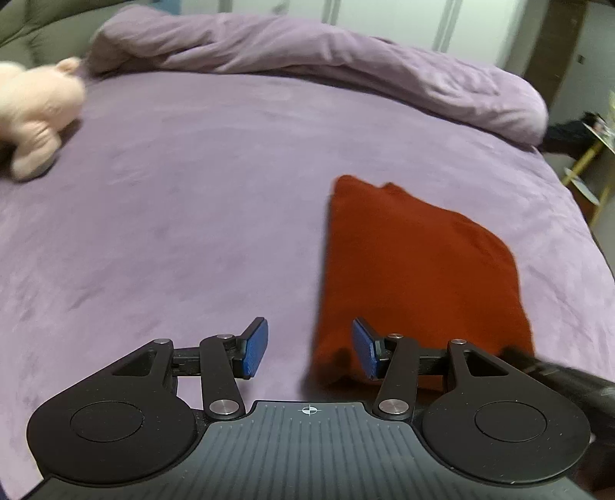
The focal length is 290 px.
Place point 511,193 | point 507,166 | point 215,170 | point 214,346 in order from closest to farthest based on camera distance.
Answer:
1. point 214,346
2. point 215,170
3. point 511,193
4. point 507,166

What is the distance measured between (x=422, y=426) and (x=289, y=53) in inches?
32.97

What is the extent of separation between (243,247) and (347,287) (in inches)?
4.99

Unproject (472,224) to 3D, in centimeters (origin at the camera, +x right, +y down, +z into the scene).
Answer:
(20.3, -3.7, 31.4)

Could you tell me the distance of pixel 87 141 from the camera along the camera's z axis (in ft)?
1.303

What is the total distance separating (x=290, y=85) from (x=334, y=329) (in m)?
0.670

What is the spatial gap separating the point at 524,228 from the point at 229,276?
1.572 ft

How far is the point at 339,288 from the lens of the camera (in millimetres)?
225

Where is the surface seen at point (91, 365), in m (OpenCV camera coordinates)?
(-0.187, 0.096, 0.181)

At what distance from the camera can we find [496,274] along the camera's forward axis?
0.248 meters

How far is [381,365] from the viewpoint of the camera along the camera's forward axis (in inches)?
3.81

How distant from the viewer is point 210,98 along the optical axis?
1.804ft

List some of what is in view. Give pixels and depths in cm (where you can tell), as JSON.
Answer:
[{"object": "purple bed cover", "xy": [173, 192], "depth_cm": 33.4}, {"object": "pink plush toy", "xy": [35, 111]}]

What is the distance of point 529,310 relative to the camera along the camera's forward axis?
0.288m

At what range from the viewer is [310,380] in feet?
0.699

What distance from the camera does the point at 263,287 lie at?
266 mm

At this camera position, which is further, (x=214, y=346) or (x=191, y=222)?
(x=191, y=222)
